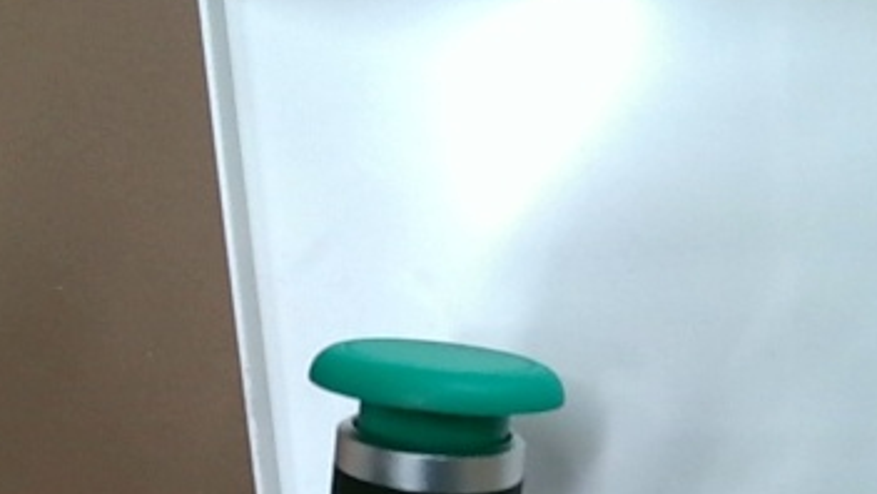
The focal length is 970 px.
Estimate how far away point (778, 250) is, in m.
0.194
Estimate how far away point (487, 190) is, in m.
0.208
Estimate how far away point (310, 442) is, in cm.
23.4
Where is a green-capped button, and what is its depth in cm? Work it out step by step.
Location: (437, 397)
Endpoints: (321, 385), (546, 410)
Size in pixels = sqrt((546 - 321)**2 + (410 - 385)**2) = 226 px
Real size ~ 3.5 cm
Depth = focal length * real size / size in pixels = 970 * 3.5 / 226 = 15.0 cm
